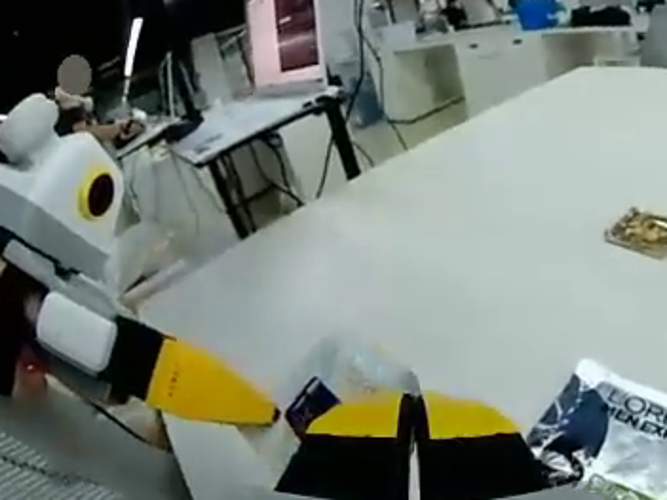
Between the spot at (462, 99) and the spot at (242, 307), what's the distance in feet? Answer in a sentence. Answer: Measured in 3D, the distance from the spot at (462, 99) to the spot at (242, 307) is 12 ft.
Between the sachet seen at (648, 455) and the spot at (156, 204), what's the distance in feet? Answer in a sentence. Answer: Measured in 3D, the distance from the sachet seen at (648, 455) to the spot at (156, 204) is 6 ft.
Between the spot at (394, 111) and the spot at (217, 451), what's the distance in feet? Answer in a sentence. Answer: Measured in 3D, the distance from the spot at (394, 111) to the spot at (217, 451) is 12 ft.
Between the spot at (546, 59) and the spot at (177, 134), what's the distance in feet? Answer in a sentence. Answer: Measured in 3D, the distance from the spot at (546, 59) to the spot at (177, 134) is 8 ft.
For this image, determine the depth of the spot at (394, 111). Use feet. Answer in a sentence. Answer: The spot at (394, 111) is at a depth of 12 ft.
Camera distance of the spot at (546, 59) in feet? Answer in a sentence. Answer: The depth of the spot at (546, 59) is 7 ft.
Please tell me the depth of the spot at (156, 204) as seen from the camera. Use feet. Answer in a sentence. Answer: The range from the camera to the spot at (156, 204) is 6 ft.
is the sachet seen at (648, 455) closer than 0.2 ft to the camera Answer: No
